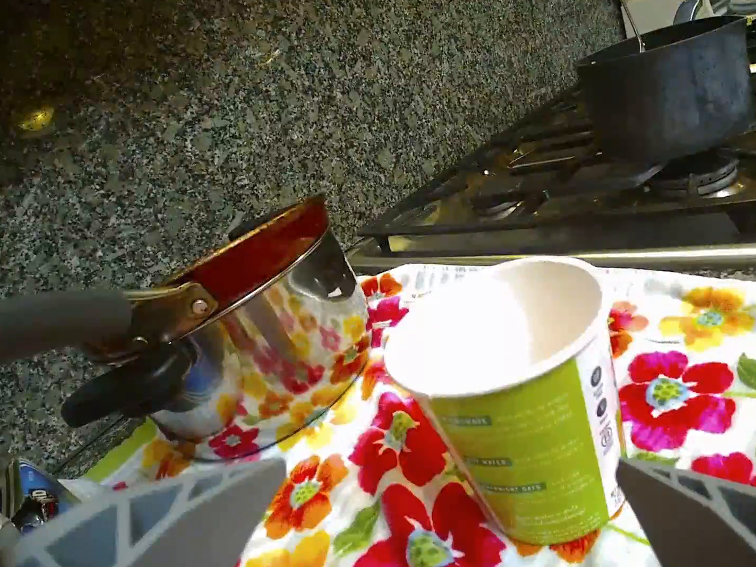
Roughly how long would you say the white paper cup seen at <513, 386> is? Use millimetres. No need to be exact. Format: JSON
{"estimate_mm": 114}
Give me the width of the white paper cup seen at <513, 386>, please. Use millimetres. No need to be exact. Format: JSON
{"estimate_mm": 67}
